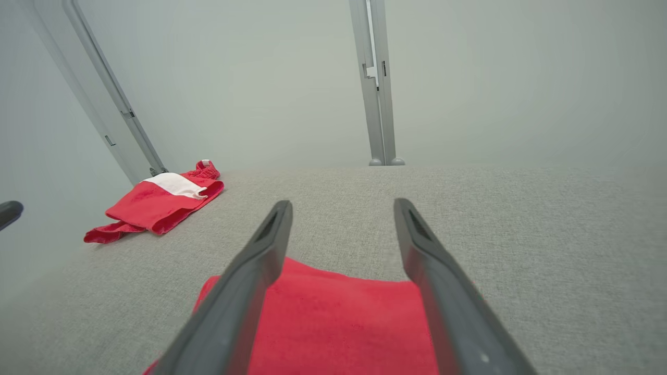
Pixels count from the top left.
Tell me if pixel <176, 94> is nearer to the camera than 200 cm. yes
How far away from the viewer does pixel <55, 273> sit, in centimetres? 37.2 cm
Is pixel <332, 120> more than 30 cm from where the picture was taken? yes
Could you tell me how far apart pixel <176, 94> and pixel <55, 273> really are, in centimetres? 71.9 cm
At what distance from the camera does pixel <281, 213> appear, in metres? 0.101 m
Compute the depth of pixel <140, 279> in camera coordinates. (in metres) 0.307 m
